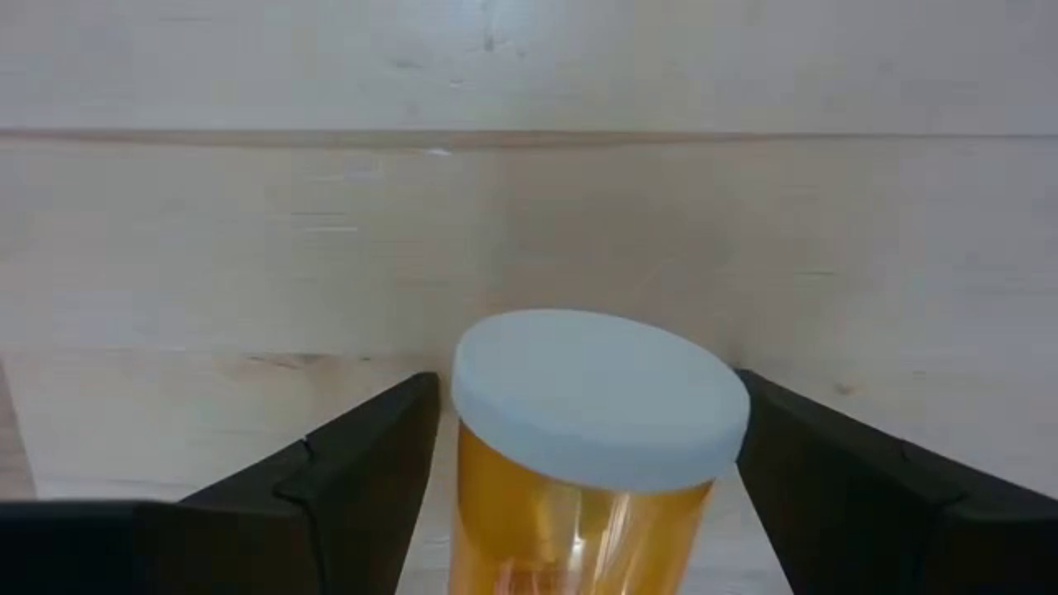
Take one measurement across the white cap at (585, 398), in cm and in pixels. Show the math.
Real size ≈ 5.0 cm
Edge pixels: (453, 376), (747, 425)
Size in pixels = √((747 - 453)² + (425 - 376)²) = 298 px
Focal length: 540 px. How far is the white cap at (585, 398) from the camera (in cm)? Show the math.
Depth = focal length × real size / size in pixels = 540 × 5.0 / 298 = 9.1 cm
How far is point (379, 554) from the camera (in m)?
0.078
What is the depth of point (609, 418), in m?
0.083
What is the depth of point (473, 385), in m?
0.087
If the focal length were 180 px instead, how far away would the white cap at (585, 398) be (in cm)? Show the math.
Depth = focal length × real size / size in pixels = 180 × 5.0 / 298 = 3.0 cm
